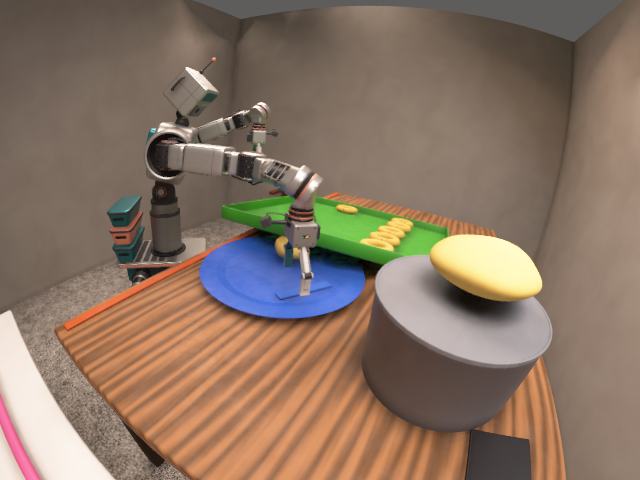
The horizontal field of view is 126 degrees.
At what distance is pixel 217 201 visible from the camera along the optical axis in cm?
345.3

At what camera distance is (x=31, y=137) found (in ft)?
4.118

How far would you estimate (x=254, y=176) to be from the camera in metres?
0.886

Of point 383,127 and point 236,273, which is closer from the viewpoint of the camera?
point 236,273

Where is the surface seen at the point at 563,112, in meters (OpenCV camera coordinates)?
(2.156, -1.129, 1.769)

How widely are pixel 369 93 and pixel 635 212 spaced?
92.82 inches

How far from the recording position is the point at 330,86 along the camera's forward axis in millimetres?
2624

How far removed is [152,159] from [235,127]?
616 millimetres

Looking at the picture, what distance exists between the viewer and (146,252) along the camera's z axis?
133.6 cm

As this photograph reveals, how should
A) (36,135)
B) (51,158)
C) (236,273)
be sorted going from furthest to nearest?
(51,158) > (36,135) > (236,273)

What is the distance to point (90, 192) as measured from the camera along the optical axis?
1.880 metres

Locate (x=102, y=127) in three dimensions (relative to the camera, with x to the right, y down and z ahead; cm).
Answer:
(-179.1, -92.6, 181.0)

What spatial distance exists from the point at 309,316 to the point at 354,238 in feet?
1.484

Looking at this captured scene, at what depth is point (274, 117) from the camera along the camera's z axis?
9.778 ft

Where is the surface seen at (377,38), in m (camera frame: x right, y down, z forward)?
(0.545, -1.911, 2.274)

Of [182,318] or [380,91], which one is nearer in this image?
[182,318]

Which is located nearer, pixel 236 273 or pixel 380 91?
pixel 236 273

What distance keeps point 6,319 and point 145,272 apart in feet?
2.441

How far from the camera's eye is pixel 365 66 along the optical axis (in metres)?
2.419

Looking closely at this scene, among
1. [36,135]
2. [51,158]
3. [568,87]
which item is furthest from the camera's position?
[568,87]

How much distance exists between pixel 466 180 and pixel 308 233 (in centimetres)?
222.4

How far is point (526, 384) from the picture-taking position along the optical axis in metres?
0.521

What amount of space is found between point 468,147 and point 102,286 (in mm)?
3305
